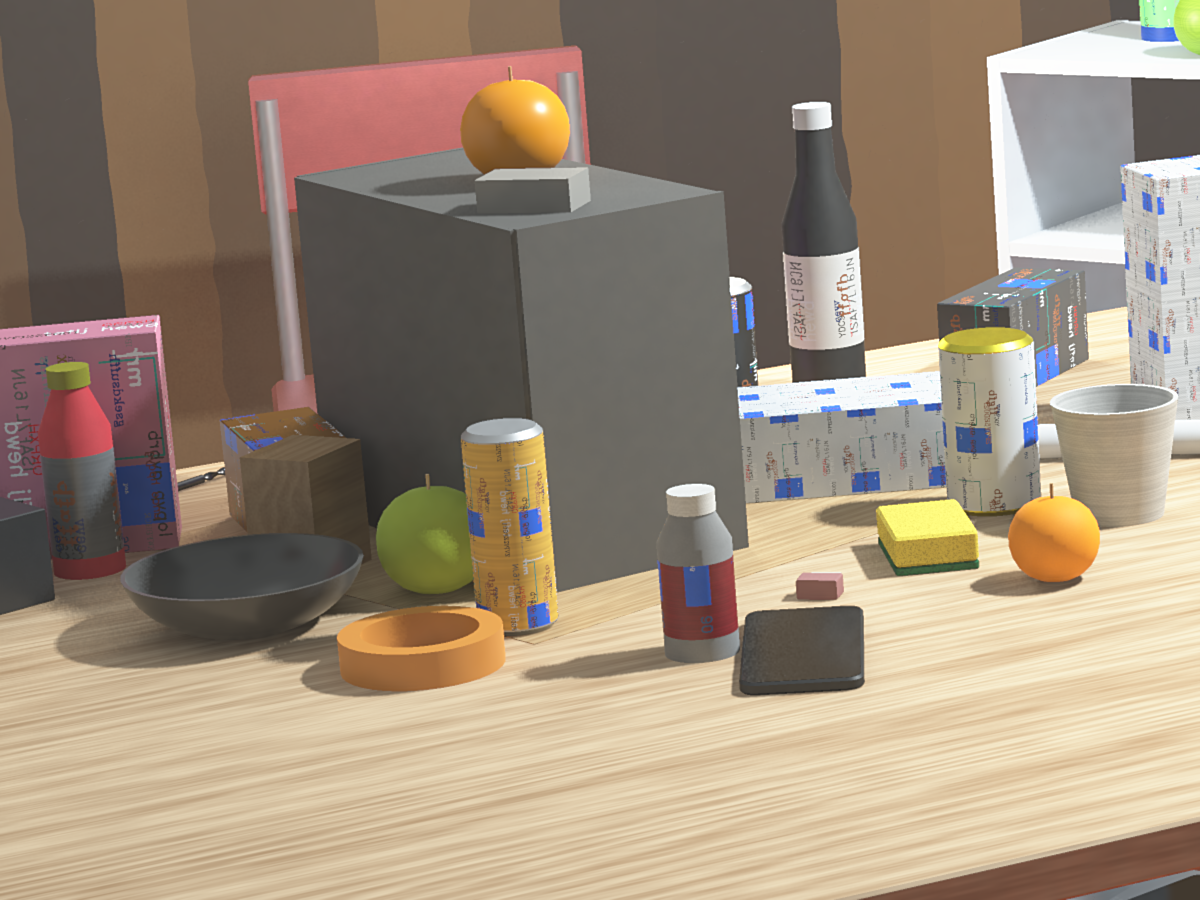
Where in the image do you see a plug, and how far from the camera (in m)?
(819, 586), 2.520 m

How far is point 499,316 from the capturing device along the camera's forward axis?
256.0 centimetres

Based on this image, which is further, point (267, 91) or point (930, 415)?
point (267, 91)

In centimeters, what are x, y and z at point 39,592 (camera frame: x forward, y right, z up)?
(266.0, -38.7, -9.8)

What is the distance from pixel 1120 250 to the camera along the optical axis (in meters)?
3.800

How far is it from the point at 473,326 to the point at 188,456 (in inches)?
119.43

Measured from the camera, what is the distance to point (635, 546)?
2.612m

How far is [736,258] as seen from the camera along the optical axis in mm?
5601

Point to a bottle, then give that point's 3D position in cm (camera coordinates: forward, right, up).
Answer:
[696,579], at (239.5, 6.0, -8.0)

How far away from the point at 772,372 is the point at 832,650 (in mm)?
818

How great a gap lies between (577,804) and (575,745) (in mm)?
106

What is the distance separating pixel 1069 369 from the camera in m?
3.107

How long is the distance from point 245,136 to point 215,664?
3.065 m

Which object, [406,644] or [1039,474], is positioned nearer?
[406,644]

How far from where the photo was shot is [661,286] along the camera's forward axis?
2.588 metres

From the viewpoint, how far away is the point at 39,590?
2.660m

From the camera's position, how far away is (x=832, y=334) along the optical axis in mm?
3064

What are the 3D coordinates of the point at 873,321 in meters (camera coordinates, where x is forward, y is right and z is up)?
(5.644, 0.400, 0.188)
